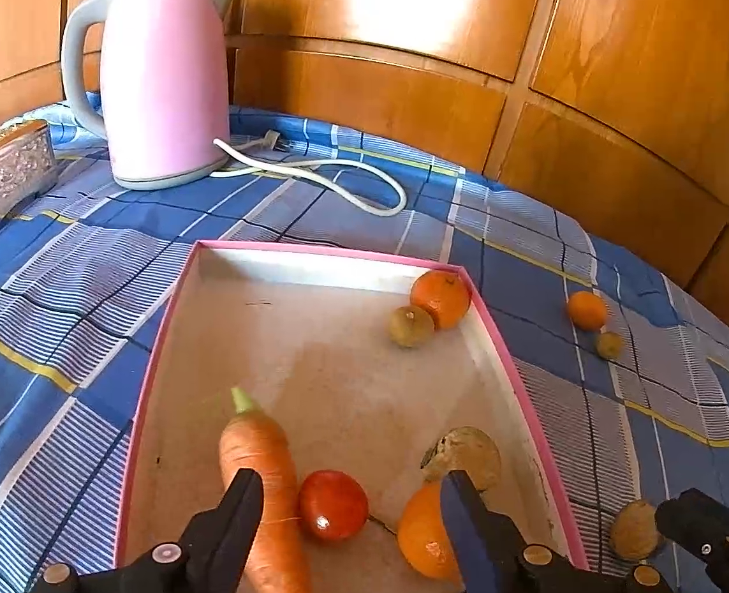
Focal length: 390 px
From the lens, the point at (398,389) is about 0.215 m away.
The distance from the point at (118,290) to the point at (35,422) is 0.115 m.
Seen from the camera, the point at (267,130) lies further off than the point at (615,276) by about 0.110 m.
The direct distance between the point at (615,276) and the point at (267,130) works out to 0.480 m.
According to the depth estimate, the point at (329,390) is 0.204 m from the camera.
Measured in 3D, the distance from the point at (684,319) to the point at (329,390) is 0.486 m.
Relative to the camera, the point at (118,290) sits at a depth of 0.238 m.
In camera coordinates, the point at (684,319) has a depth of 0.395 m.
